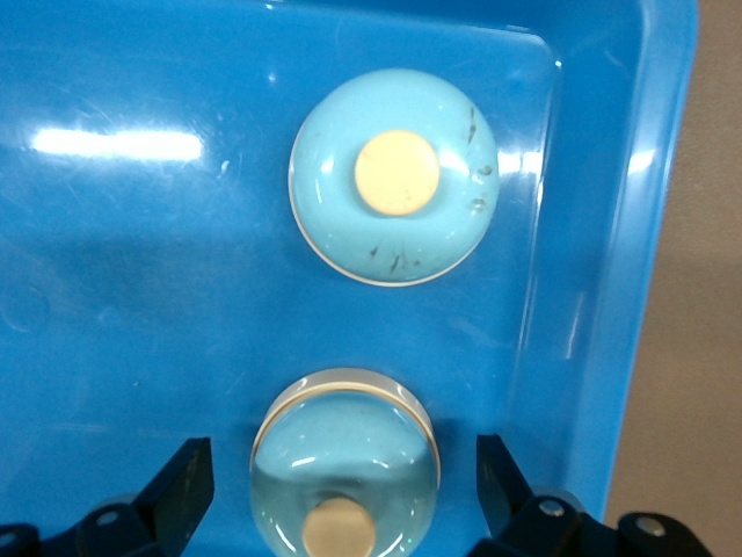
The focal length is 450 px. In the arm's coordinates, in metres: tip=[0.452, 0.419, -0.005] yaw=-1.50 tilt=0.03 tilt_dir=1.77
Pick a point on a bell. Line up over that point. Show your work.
Bell: at (393, 192)
Where the gripper would land: (344, 443)
Offset right in the picture ≈ 0.017 m
Offset up in the picture ≈ 0.086 m
Picture right, in the arm's axes = (cos(yaw), sin(yaw)) = (cos(-1.50), sin(-1.50)) = (0.071, -0.997)
Picture up, in the arm's axes = (-sin(yaw), cos(yaw)) = (0.997, 0.071)
Move = offset right × picture right + offset up × picture up = 0.017 × (0.071, -0.997) + 0.086 × (0.997, 0.071) = (0.087, -0.011) m
Goal = tip + move = (0.452, 0.419) + (0.087, -0.011) = (0.539, 0.408) m
Distance to move = √(0.087² + (-0.011)²) = 0.088 m
Already lined up (within 0.02 m)? 0.088 ≥ 0.02, so no
